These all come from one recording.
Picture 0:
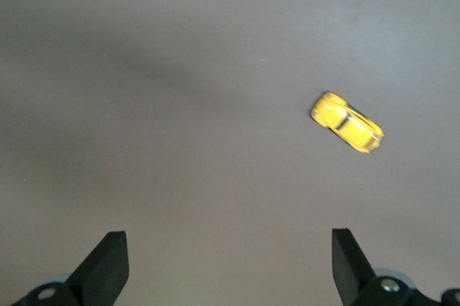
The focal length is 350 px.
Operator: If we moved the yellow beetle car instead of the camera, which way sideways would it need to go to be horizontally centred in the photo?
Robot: left
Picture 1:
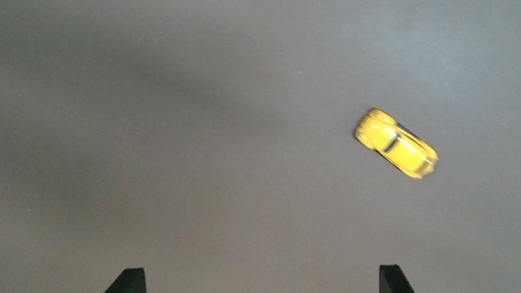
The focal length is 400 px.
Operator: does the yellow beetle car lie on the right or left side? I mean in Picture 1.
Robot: right
